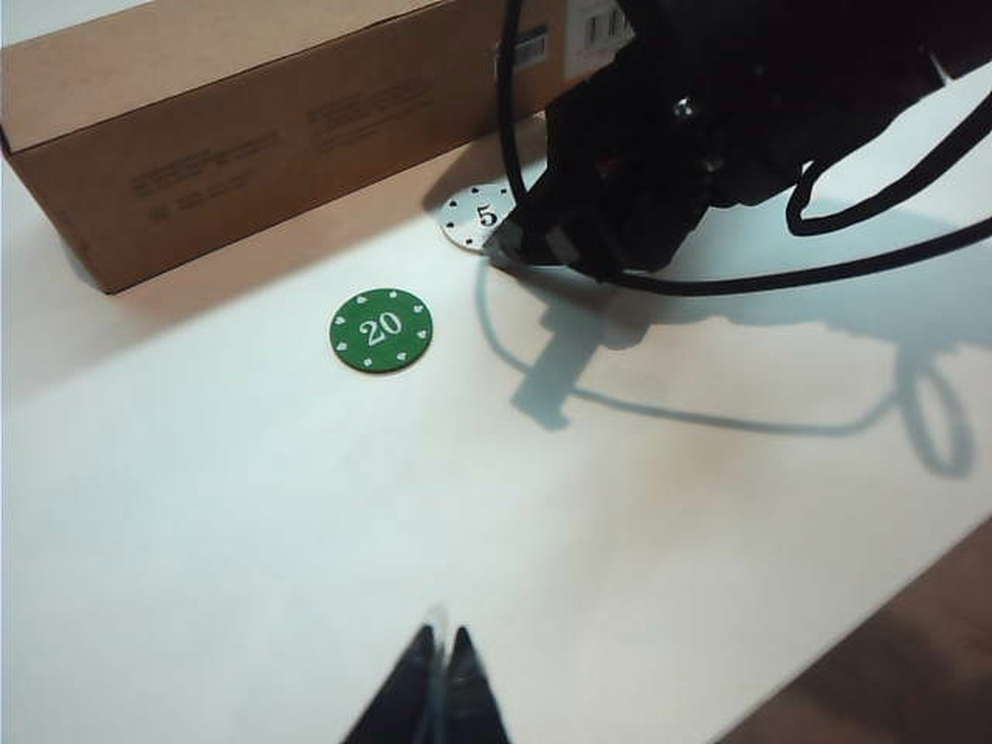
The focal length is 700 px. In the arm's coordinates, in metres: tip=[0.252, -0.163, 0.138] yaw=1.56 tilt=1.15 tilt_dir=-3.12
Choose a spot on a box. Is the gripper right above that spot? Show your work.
Box: pixel (264, 124)
Going straight down, the gripper lands: below the picture
Gap right in the picture ≈ -0.087 m
Gap up in the picture ≈ 0.201 m
Picture right, in the arm's axes = (cos(yaw), sin(yaw)) = (cos(1.56), sin(1.56)) = (0.011, 1.000)
Picture up, in the arm's axes = (-sin(yaw), cos(yaw)) = (-1.000, 0.011)
Move = gap right × picture right + gap up × picture up = -0.087 × (0.011, 1.000) + 0.201 × (-1.000, 0.011) = (-0.202, -0.085) m
New position = tip + move = (0.252, -0.163) + (-0.202, -0.085) = (0.050, -0.248) m
Length of the move = √((-0.202)² + (-0.085)²) = 0.219 m
Lined up (within 0.02 m)? 0.219 ≥ 0.02, so no
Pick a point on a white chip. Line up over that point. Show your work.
White chip: pixel (476, 214)
Going straight down, the gripper lands: below the picture
Gap right in the picture ≈ -0.013 m
Gap up in the picture ≈ 0.205 m
Picture right, in the arm's axes = (cos(yaw), sin(yaw)) = (cos(1.56), sin(1.56)) = (0.011, 1.000)
Picture up, in the arm's axes = (-sin(yaw), cos(yaw)) = (-1.000, 0.011)
Move = gap right × picture right + gap up × picture up = -0.013 × (0.011, 1.000) + 0.205 × (-1.000, 0.011) = (-0.205, -0.011) m
New position = tip + move = (0.252, -0.163) + (-0.205, -0.011) = (0.047, -0.174) m
Length of the move = √((-0.205)² + (-0.011)²) = 0.205 m
Lined up before moving (within 0.02 m)? 0.205 ≥ 0.02, so no
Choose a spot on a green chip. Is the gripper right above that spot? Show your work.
Green chip: pixel (380, 334)
Going straight down, the gripper lands: below the picture
Gap right in the picture ≈ -0.047 m
Gap up in the picture ≈ 0.142 m
Picture right, in the arm's axes = (cos(yaw), sin(yaw)) = (cos(1.56), sin(1.56)) = (0.011, 1.000)
Picture up, in the arm's axes = (-sin(yaw), cos(yaw)) = (-1.000, 0.011)
Move = gap right × picture right + gap up × picture up = -0.047 × (0.011, 1.000) + 0.142 × (-1.000, 0.011) = (-0.143, -0.045) m
New position = tip + move = (0.252, -0.163) + (-0.143, -0.045) = (0.109, -0.208) m
Length of the move = √((-0.143)² + (-0.045)²) = 0.150 m
Lined up (within 0.02 m)? 0.150 ≥ 0.02, so no
